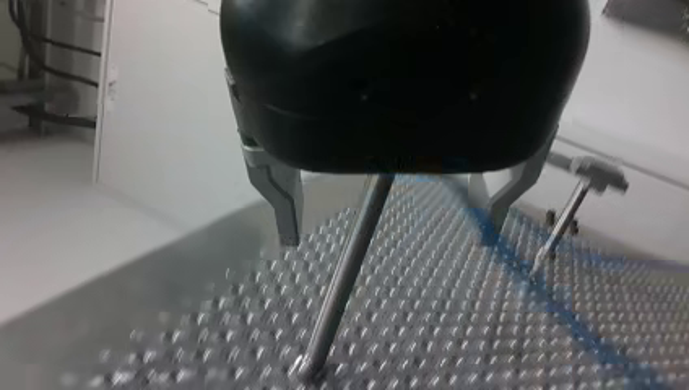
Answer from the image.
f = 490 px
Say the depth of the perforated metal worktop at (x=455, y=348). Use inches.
The depth is 12.8 inches.

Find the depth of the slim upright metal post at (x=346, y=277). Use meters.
Somewhere near 0.238 meters.

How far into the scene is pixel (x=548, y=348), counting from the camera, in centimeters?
I'd say 36.0 centimeters.

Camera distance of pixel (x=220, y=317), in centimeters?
It's roughly 28.5 centimeters from the lens.

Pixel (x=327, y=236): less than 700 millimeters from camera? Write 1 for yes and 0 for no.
1

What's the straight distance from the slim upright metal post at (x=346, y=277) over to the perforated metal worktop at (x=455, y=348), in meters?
Just about 0.127 meters.

